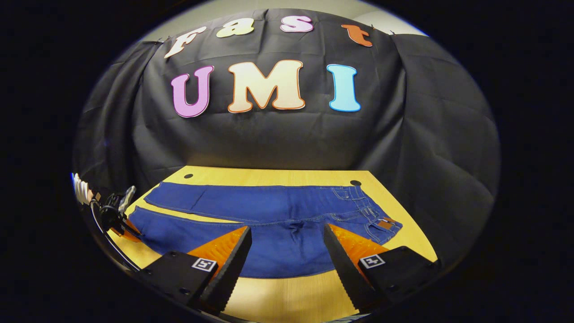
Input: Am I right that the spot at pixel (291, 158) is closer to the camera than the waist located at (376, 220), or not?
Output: no
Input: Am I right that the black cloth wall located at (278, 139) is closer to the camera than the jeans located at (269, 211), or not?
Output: no
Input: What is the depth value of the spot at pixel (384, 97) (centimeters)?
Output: 58.7
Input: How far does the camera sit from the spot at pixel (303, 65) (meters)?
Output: 0.520
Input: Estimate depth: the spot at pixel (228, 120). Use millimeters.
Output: 604
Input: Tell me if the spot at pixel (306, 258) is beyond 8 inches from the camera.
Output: yes
